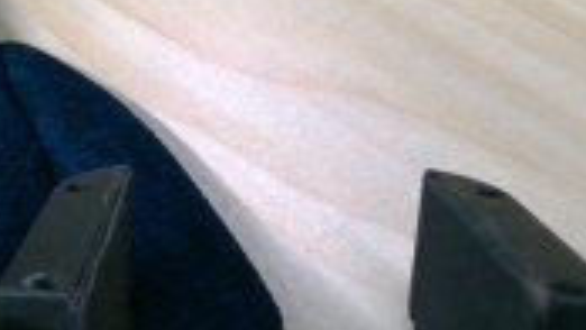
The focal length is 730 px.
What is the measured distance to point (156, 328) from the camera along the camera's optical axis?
96 millimetres

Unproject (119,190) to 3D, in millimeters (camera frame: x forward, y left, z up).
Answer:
(91, 22, -3)

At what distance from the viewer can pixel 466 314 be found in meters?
0.085

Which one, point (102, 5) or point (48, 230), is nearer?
point (48, 230)

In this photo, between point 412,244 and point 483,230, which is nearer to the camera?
point 483,230

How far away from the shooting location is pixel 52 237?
78mm

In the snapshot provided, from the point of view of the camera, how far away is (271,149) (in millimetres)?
140

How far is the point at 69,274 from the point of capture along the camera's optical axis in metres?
0.070

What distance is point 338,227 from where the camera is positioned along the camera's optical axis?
132mm

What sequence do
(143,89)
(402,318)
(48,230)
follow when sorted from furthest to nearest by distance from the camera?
(143,89)
(402,318)
(48,230)

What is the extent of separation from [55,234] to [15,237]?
0.034 metres

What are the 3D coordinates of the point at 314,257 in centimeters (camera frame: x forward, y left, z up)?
(12.9, -0.3, -1.6)

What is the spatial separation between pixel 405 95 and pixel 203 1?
0.049 meters

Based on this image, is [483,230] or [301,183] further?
[301,183]

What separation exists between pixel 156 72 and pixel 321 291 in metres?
0.058

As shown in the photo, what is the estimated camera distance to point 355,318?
124 mm

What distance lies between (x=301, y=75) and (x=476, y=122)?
0.113 feet

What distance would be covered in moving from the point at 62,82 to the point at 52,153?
18mm

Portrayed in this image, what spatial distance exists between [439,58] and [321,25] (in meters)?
0.025

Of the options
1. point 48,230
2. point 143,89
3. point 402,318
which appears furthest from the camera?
point 143,89

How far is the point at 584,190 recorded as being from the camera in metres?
0.131

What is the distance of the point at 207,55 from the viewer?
15.2 cm

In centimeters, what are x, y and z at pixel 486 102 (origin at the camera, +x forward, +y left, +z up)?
(14.1, -3.5, 1.1)
